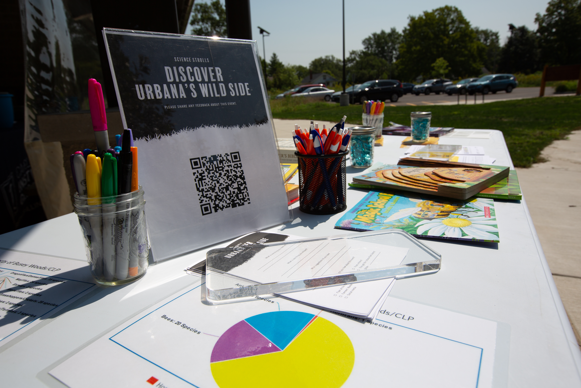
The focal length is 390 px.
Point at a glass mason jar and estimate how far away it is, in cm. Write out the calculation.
Position in the image: (114, 236)
Opposite edges: (107, 196), (122, 284)
Size in the image = √((122 - 107)² + (284 - 196)²) = 89 px
Actual size ≈ 10.0 cm
Depth = focal length · actual size / size in the image = 390 · 10.0 / 89 = 43.8 cm
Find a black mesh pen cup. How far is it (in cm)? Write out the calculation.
Position in the image: (322, 183)
Opposite edges: (321, 155), (323, 214)
Size in the image = √((323 - 321)² + (214 - 155)²) = 59 px
Actual size ≈ 10.0 cm
Depth = focal length · actual size / size in the image = 390 · 10.0 / 59 = 66.1 cm
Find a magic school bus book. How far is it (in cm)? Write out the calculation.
Position in the image: (424, 216)
Opposite edges: (347, 212), (496, 221)
Size in the image = √((496 - 347)² + (221 - 212)²) = 149 px
Actual size ≈ 23.9 cm
Depth = focal length · actual size / size in the image = 390 · 23.9 / 149 = 62.6 cm
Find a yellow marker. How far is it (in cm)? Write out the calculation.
Position in the image: (93, 179)
Opposite edges: (92, 153), (94, 204)
Size in the image = √((94 - 92)² + (204 - 153)²) = 51 px
Actual size ≈ 5.5 cm
Depth = focal length · actual size / size in the image = 390 · 5.5 / 51 = 42.1 cm
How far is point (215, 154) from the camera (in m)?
0.577
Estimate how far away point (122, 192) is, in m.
0.437
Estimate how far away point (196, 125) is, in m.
0.560
